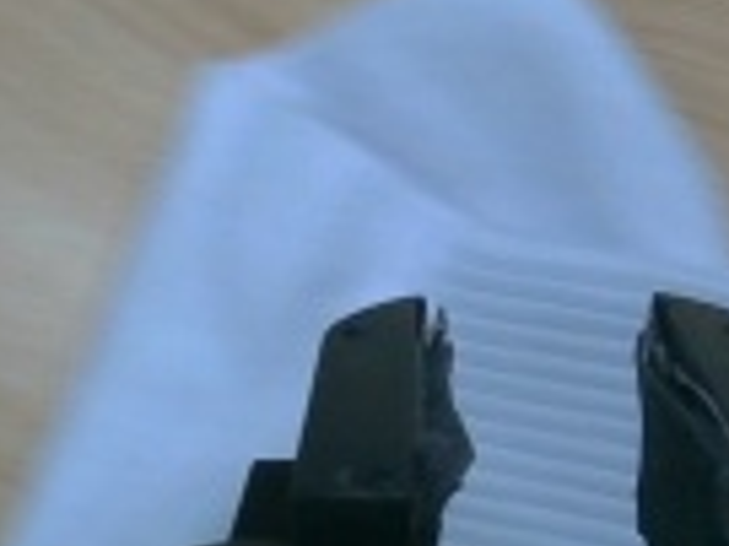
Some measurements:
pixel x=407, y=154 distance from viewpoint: 192 mm
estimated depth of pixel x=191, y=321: 182 mm
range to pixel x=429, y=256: 183 mm
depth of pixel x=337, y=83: 199 mm
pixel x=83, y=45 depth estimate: 208 mm
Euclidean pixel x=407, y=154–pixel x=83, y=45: 61 mm
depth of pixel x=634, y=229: 181 mm
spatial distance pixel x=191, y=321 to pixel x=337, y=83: 48 mm
